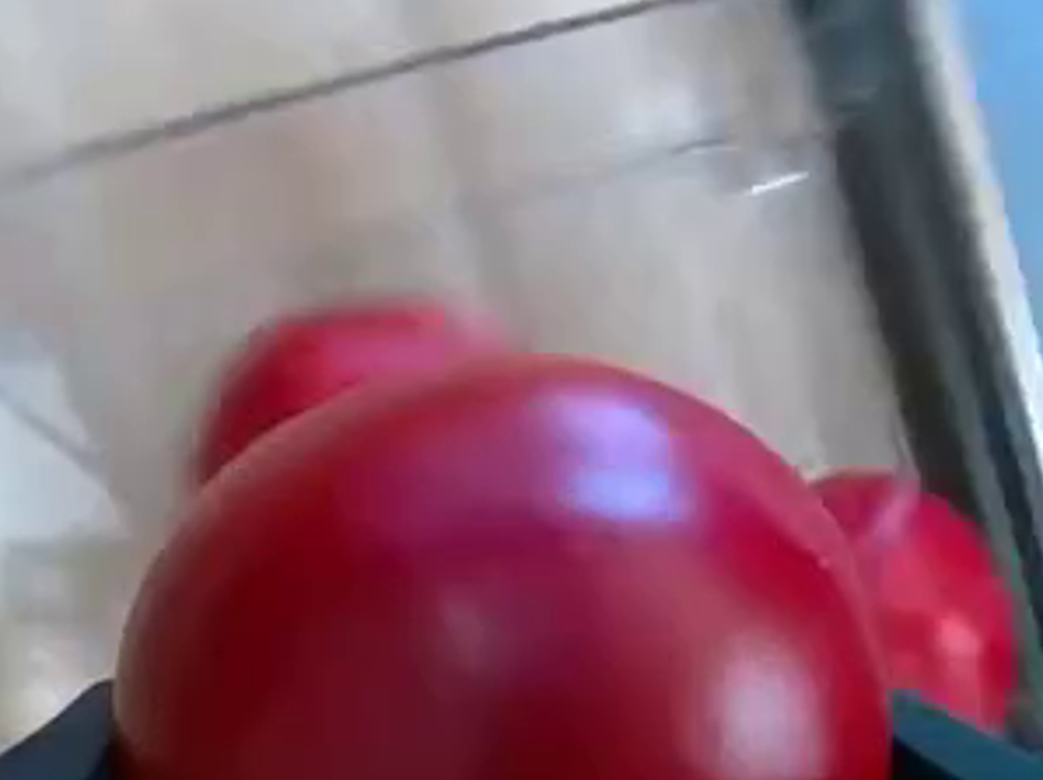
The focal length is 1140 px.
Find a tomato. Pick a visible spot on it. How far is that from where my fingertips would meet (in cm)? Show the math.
Where the fingertips would meet: pixel (516, 734), depth ≈ 10.9 cm
Tomato: pixel (502, 694), depth ≈ 7.5 cm
Ahead = object depth - fingertip depth = 7.5 - 10.9 = -3.4 cm
Right of the fingertips ≈ -0.4 cm
Down from the fingertips ≈ -0.8 cm
Straight-line distance = √(ahead² + right² + down²) = √((-3.4)² + (-0.4)² + (-0.8)²) = 3.5 cm
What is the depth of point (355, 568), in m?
0.078
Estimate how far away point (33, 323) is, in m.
0.246
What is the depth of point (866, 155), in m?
0.276
